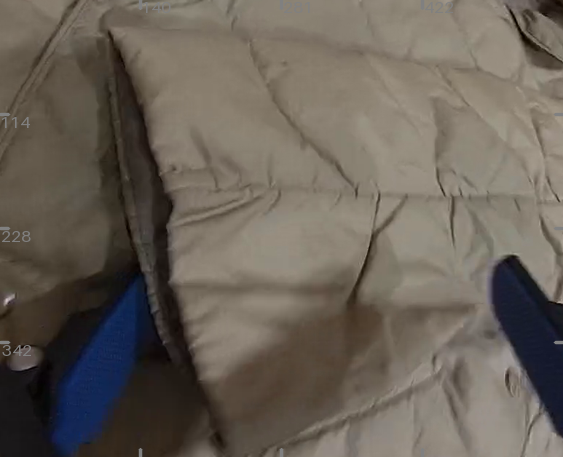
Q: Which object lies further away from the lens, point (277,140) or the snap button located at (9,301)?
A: point (277,140)
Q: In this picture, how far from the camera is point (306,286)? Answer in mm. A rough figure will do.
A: approximately 135 mm
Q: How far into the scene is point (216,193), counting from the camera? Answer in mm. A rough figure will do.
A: approximately 117 mm
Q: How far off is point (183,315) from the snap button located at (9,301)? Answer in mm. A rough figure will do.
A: approximately 48 mm
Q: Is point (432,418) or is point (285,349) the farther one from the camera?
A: point (432,418)
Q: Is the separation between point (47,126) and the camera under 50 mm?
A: no
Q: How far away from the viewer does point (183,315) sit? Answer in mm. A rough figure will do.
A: approximately 106 mm
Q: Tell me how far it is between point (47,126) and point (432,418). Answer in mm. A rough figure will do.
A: approximately 162 mm
